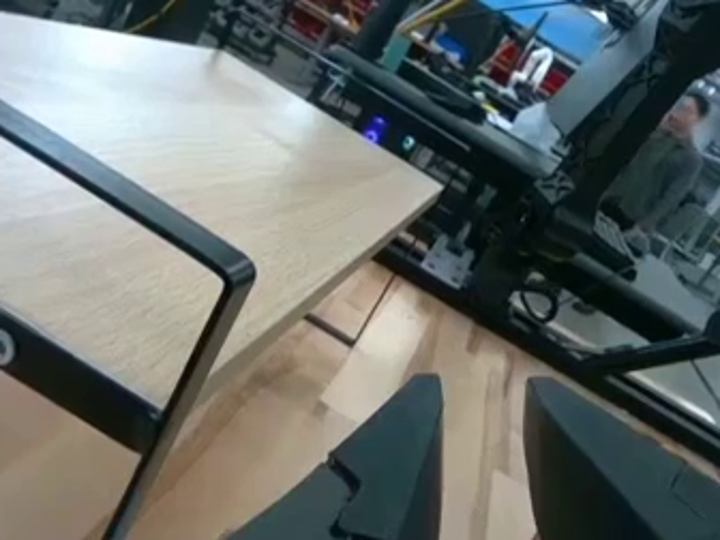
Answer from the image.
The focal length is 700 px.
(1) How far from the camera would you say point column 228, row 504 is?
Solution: Looks like 331 mm.
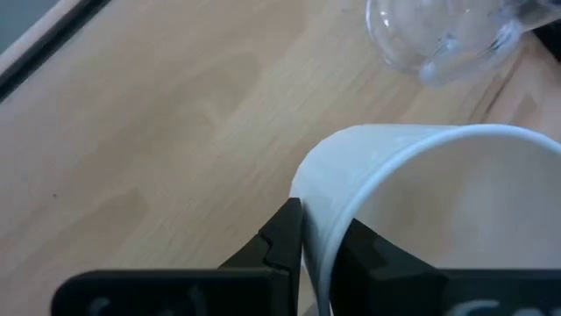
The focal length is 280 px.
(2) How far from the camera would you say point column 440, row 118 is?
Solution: Looks like 374 mm.
